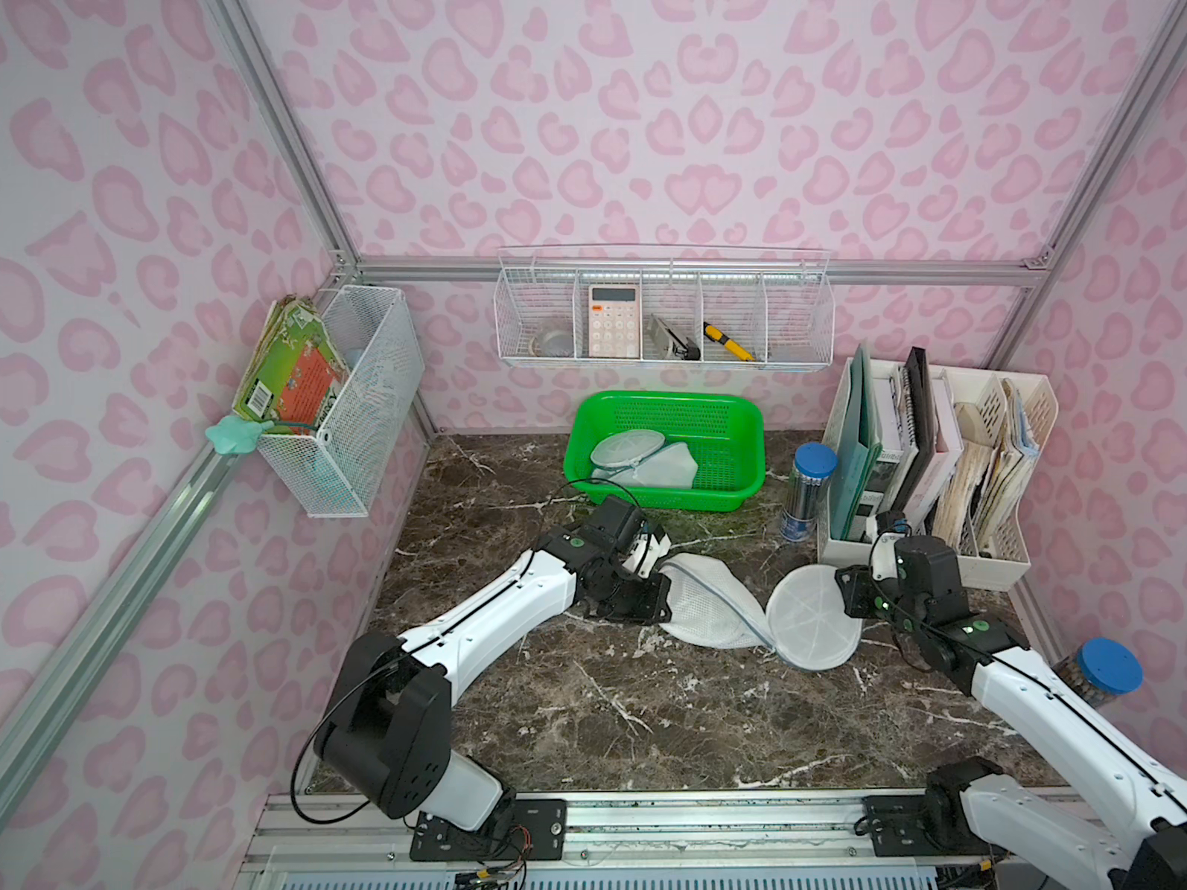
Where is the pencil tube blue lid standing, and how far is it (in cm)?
(817, 462), 90.2 cm
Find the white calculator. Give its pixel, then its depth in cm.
(614, 333), 96.4 cm
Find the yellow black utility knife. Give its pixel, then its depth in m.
(712, 332), 1.006 m
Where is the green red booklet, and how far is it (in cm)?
(295, 374), 74.7 cm
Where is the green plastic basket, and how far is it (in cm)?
(694, 449), 119.9 cm
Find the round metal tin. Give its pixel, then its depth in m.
(556, 342), 0.946 m
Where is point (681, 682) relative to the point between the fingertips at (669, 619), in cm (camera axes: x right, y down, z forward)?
2.0, 11.3, 5.2
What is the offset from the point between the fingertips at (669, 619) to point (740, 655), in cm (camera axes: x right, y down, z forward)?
11.7, 8.0, 7.9
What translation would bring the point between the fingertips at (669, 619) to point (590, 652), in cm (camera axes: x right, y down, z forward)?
-12.9, 7.7, 8.8
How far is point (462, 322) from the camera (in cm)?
106.6
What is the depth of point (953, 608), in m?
0.632
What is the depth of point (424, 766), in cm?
44.7
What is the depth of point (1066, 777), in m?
0.485
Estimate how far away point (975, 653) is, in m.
0.565
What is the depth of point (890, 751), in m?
0.815
